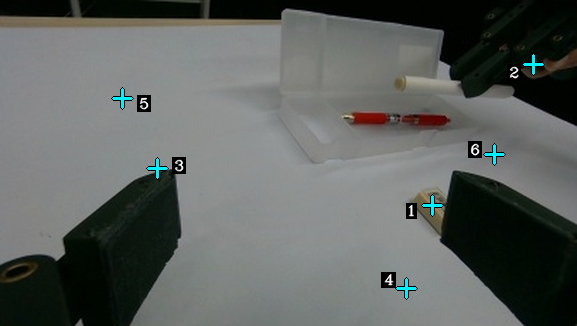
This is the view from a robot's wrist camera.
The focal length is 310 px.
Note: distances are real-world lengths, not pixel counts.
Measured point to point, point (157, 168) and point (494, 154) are 33.3 centimeters apart.
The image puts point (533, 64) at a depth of 28.5 centimeters.
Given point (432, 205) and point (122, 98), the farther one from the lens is point (122, 98).
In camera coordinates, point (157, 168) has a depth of 20.3 centimeters.
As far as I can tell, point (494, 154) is 33.0 centimeters from the camera.
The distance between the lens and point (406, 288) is 17.5 centimeters.
